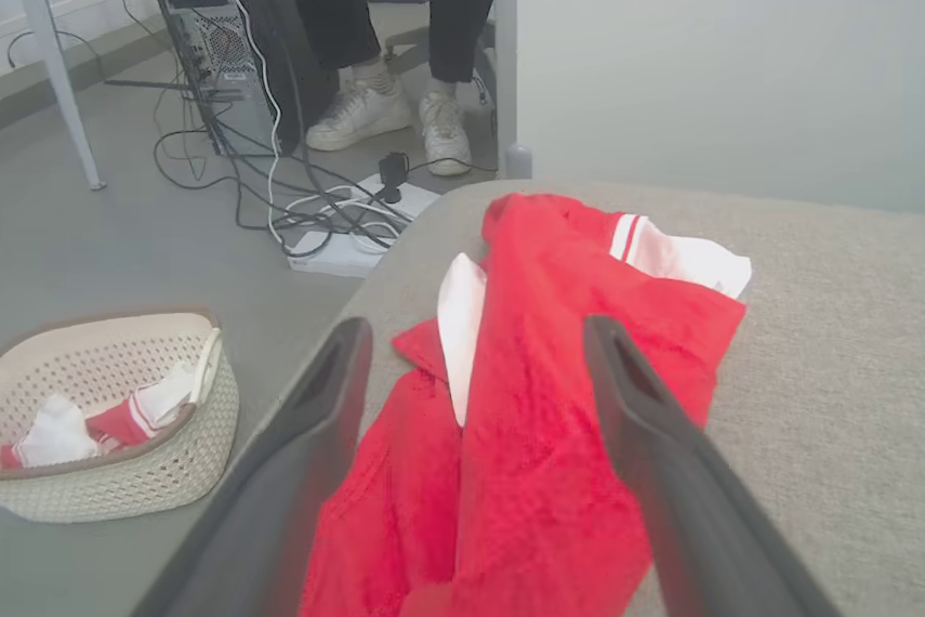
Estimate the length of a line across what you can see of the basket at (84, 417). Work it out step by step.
Real size ≈ 25.8 cm
Opposite edges: (74, 321), (95, 520)
Apparent size = √((95 − 74)² + (520 − 321)²) = 200 px
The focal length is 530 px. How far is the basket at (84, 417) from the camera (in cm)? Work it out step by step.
Distance from the camera = focal length × real size / apparent size = 530 × 25.8 / 200 = 68.4 cm
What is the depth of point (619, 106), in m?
0.674
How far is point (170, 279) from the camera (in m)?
1.074
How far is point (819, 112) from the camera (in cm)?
60.0
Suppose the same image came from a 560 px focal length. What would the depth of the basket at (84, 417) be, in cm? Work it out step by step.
Distance from the camera = focal length × real size / apparent size = 560 × 25.8 / 200 = 72.2 cm
